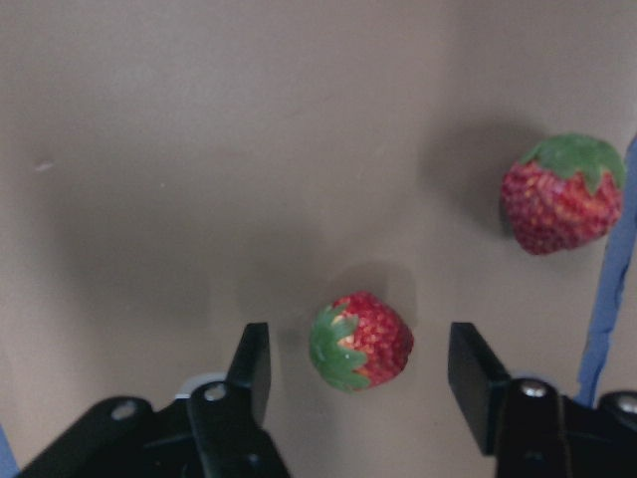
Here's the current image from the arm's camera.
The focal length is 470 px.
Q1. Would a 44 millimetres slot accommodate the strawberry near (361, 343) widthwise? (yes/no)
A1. Yes.

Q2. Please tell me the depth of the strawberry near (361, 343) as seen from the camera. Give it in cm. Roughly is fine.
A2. 14

